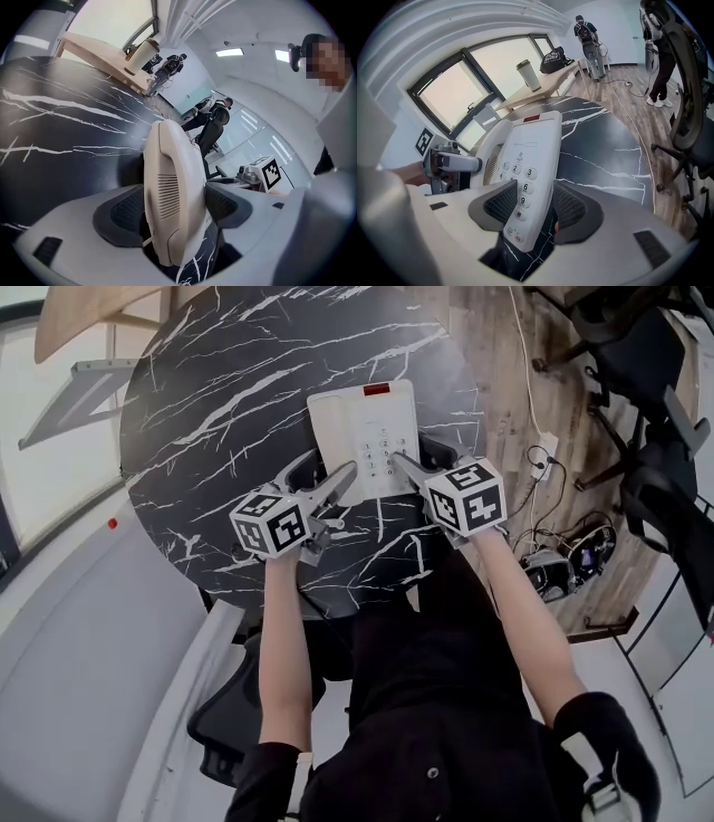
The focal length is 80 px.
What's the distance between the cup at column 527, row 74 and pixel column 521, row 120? 41.0 cm
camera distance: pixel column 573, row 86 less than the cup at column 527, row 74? no
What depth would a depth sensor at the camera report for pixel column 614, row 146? 11.3 cm
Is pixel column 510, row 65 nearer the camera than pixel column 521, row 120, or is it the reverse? pixel column 521, row 120
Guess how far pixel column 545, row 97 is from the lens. 40.3 cm
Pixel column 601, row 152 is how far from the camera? 12.1 cm
